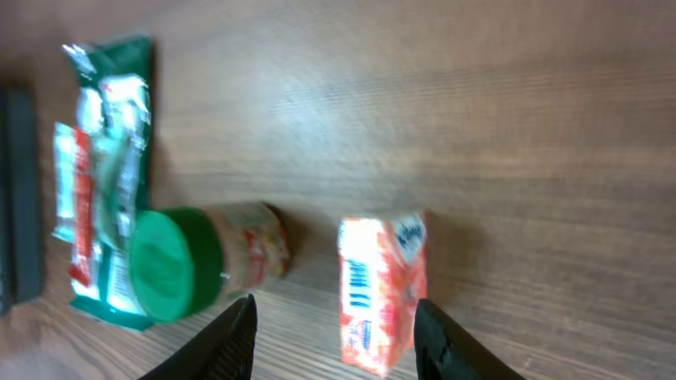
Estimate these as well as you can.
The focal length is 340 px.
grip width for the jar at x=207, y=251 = 56 millimetres.
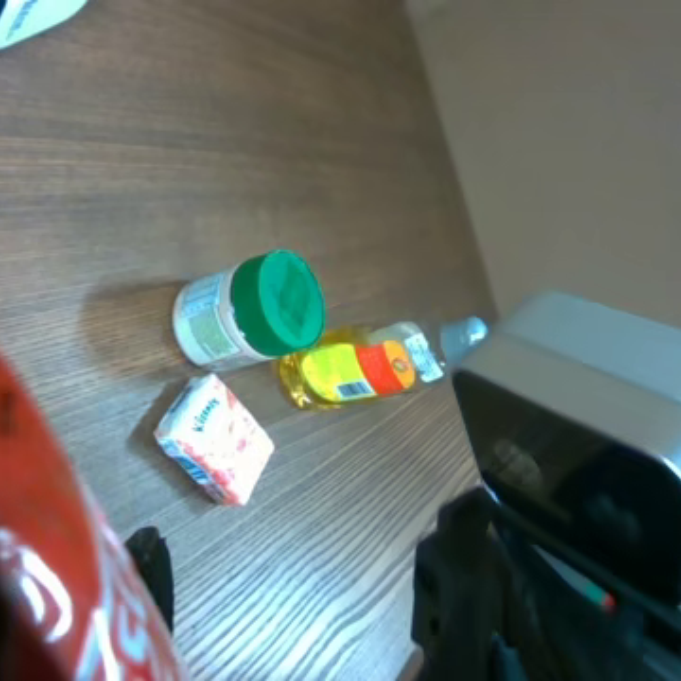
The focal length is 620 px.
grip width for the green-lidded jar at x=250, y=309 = 60 millimetres.
